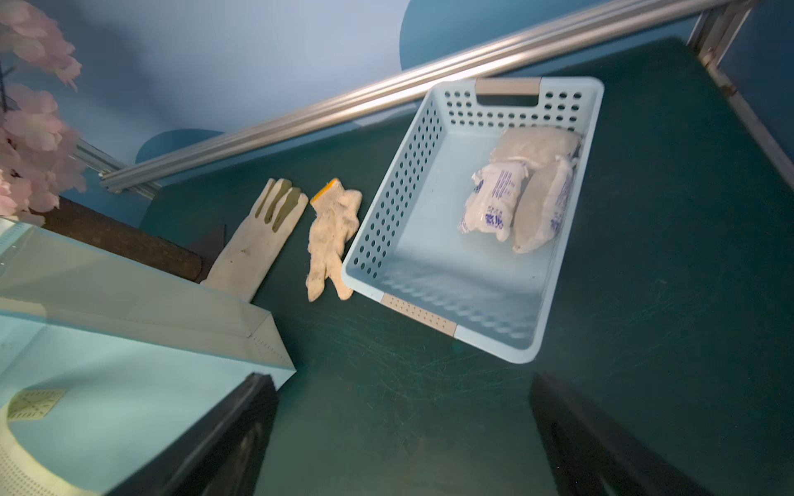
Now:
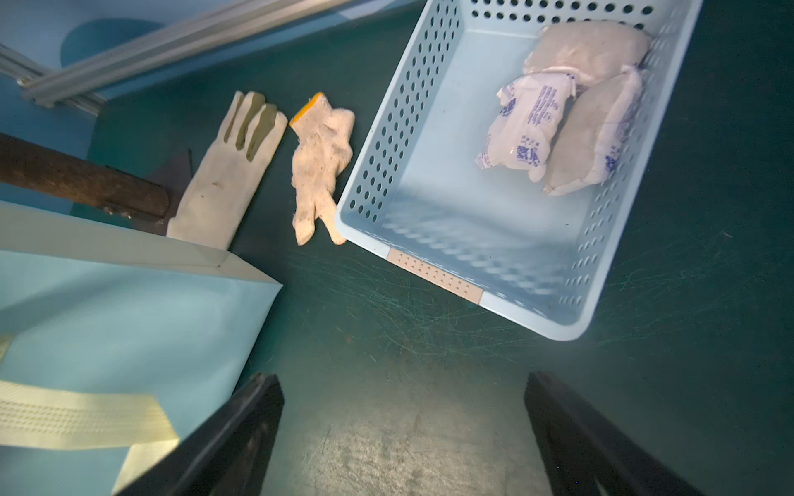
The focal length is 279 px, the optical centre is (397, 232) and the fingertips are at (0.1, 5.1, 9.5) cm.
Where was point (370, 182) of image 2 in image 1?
[371, 244]
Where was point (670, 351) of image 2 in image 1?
[632, 387]
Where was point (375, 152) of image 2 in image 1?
[375, 220]
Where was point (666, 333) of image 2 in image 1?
[626, 370]
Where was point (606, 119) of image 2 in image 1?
[548, 193]
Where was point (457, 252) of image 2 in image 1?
[445, 303]
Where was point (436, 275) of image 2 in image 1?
[420, 313]
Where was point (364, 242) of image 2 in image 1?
[364, 289]
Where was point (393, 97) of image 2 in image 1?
[389, 180]
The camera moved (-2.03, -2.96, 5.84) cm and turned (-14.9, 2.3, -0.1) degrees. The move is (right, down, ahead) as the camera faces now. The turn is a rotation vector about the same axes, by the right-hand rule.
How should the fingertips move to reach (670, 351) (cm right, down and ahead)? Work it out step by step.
Same point in image 1: (632, 387)
Lens distortion: small
Without the rotation = (632, 387) rotated by (14.9, -2.3, 0.1) degrees = (592, 300)
Disparity in x = 592 − 670 = -78 px
Pixels from centre = 592 − 397 = 195 px
Depth = (focal length × move right − pixels from centre × move ahead) ÷ disparity = (279 × (-2.03) − 195 × 5.84) ÷ (-78) = (-566.37 − 1138.8) ÷ (-78) = -1705.17 ÷ (-78) = 21.9 cm
Right of the camera ≈ 21.5 cm
Down from the camera ≈ 8.8 cm
Offset = (right, down, depth) − fingertips = (21.5, 8.8, 21.9) − (0.1, 5.1, 9.5) = (21.4, 3.7, 12.4) cm
Would closing now pinch that exact spot? no
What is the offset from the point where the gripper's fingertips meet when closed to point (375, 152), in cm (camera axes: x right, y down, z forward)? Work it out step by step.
Same point in image 1: (375, 220)
Lens distortion: small
Without the rotation = (375, 220) rotated by (14.9, -2.3, 0.1) degrees = (362, 144)
Disparity in x = 362 − 375 = -13 px
Pixels from centre = 362 − 397 = -35 px
Depth = (focal length × move right − pixels from centre × move ahead) ÷ disparity = (279 × (-2.03) − (-35) × 5.84) ÷ (-13) = (-566.37 − (-204.4)) ÷ (-13) = -361.97 ÷ (-13) = 27.8 cm
Right of the camera ≈ -2.2 cm
Down from the camera ≈ -7.4 cm
Offset = (right, down, depth) − fingertips = (-2.2, -7.4, 27.8) − (0.1, 5.1, 9.5) = (-2.3, -12.5, 18.3) cm
Would closing now pinch that exact spot? no
